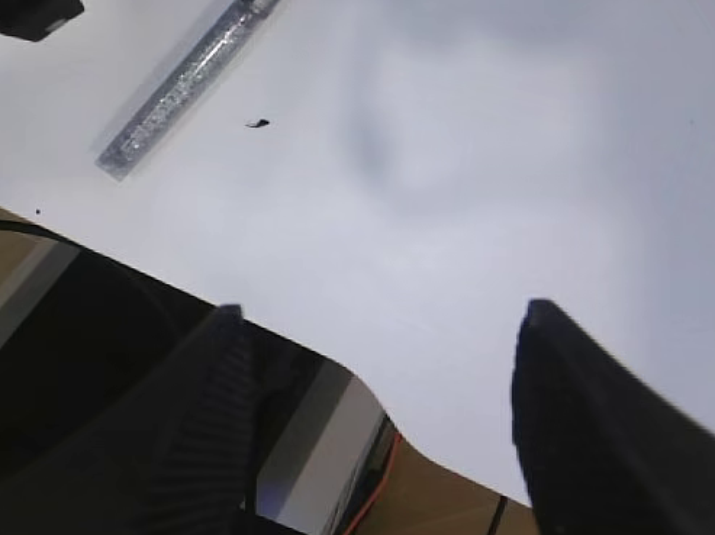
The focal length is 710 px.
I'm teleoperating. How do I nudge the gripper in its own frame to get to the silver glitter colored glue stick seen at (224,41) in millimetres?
60 left; 1 up; 192 forward
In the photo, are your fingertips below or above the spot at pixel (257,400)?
above
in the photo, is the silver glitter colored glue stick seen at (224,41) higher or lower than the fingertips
higher
